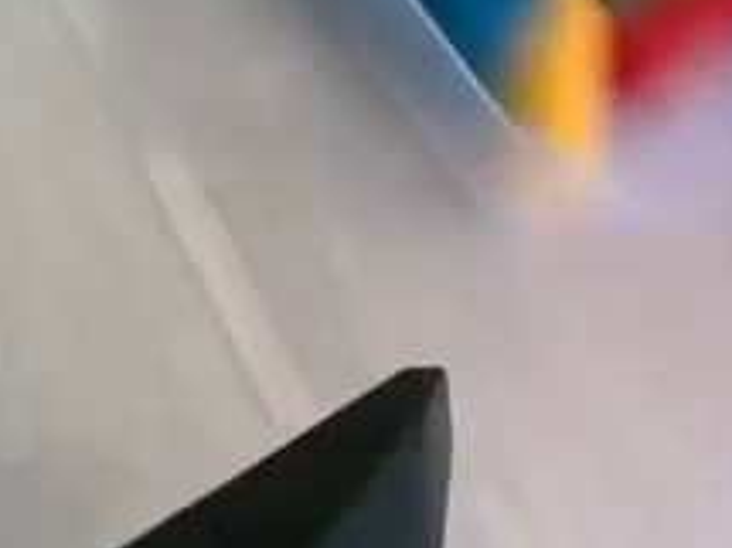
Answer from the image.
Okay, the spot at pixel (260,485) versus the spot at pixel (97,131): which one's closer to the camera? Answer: the spot at pixel (260,485)
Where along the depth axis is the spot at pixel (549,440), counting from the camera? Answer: 332mm
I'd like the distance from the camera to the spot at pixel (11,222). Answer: 307mm
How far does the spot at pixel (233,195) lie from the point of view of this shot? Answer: 322mm
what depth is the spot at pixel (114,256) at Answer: 312mm
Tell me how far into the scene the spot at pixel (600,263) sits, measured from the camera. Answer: 347mm
